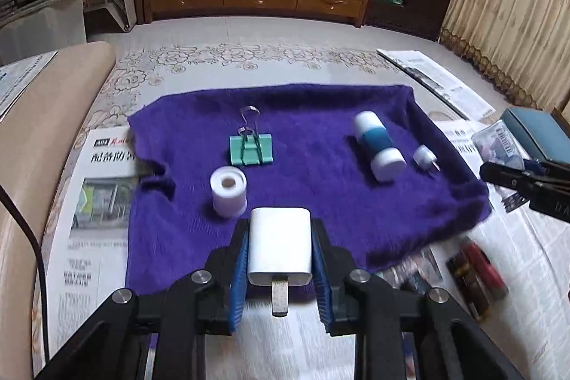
gripper aperture needed for the white roll near (229, 183)?
(1) 56 mm
(2) 26 mm
(3) 12 mm
-> 2
What's the end-to-end length of the white roll near (229, 183)?
(1) 27 mm
(2) 17 mm
(3) 42 mm
-> 3
Report the depth value at the green binder clip near (251, 148).
(1) 813 mm
(2) 255 mm
(3) 456 mm
(4) 143 mm
-> 2
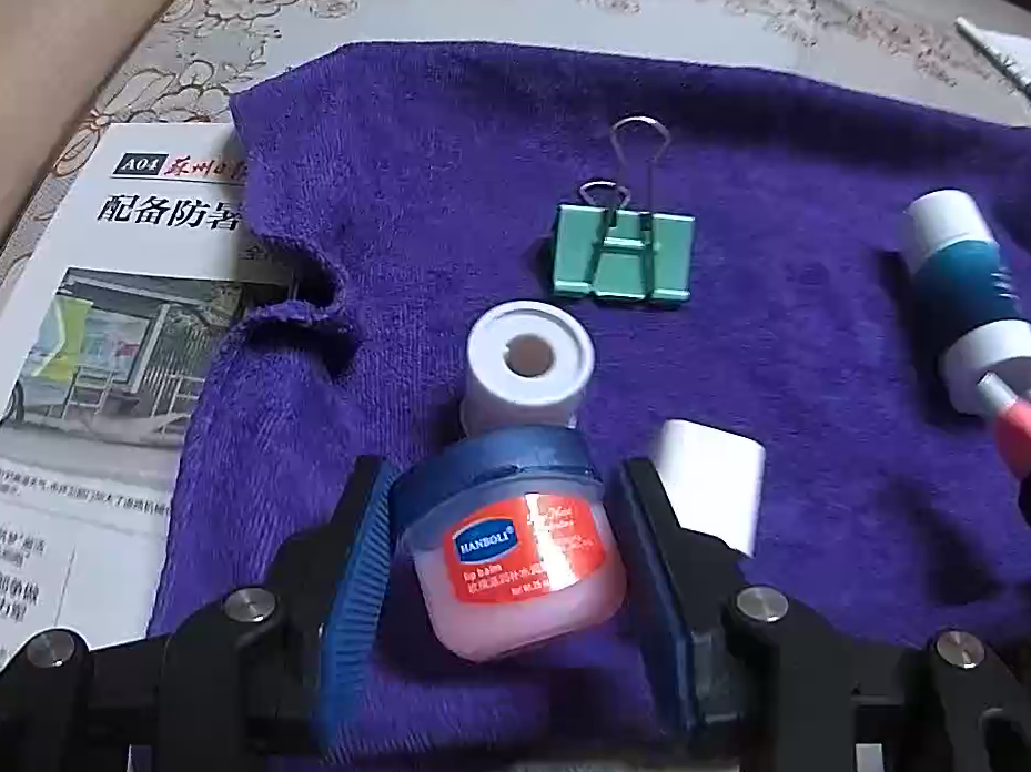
gripper aperture needed for the pink Vaseline jar near (504, 526)?
(1) 10 mm
(2) 5 mm
(3) 32 mm
(4) 18 mm
-> 3
Report the depth value at the purple towel near (417, 170).
(1) 64 mm
(2) 119 mm
(3) 224 mm
(4) 419 mm
-> 3
